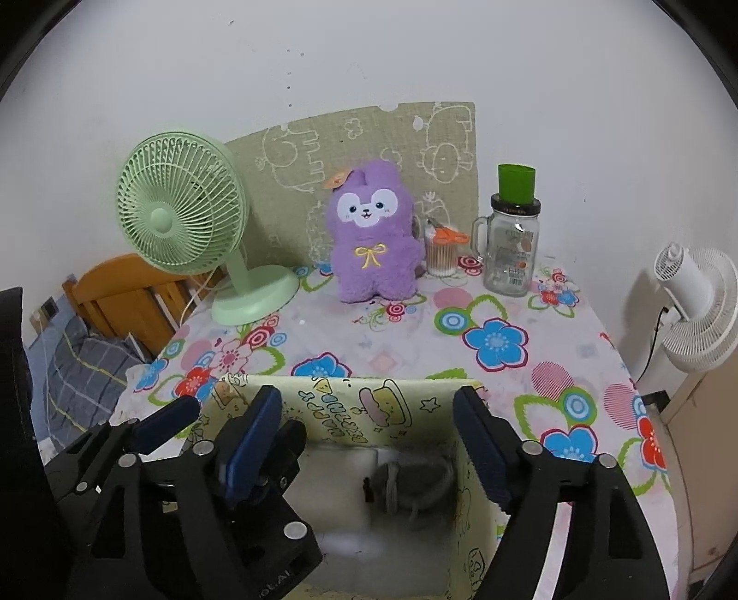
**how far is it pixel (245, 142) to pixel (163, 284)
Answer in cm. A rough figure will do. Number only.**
44

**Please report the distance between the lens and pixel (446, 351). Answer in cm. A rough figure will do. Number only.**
33

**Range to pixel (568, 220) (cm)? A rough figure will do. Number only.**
42

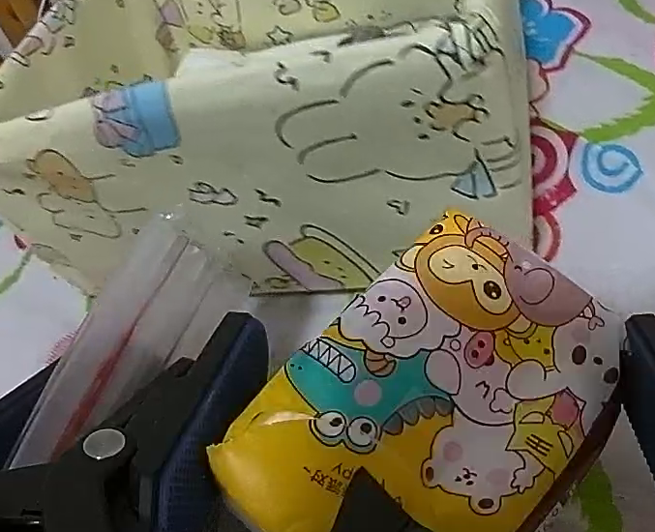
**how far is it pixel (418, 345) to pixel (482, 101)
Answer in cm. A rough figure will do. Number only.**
6

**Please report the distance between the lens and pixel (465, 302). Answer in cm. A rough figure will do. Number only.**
11

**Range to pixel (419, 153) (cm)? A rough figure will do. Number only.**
15

